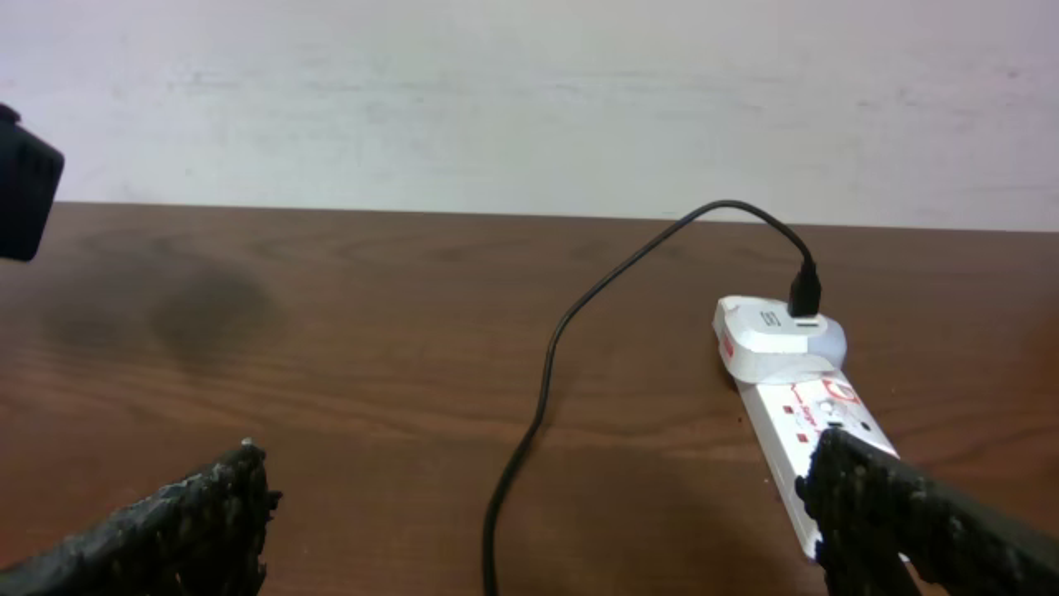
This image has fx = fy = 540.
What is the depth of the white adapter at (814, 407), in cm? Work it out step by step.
Real size ≈ 6.6 cm
Opposite edges: (756, 432), (854, 391)
Apparent size = √((854 − 756)² + (432 − 391)²) = 106 px
Distance from the camera = focal length × real size ÷ apparent size = 540 × 6.6 ÷ 106 = 33.6 cm
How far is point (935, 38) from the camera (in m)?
0.478
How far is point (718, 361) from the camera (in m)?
0.381
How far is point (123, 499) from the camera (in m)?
0.289
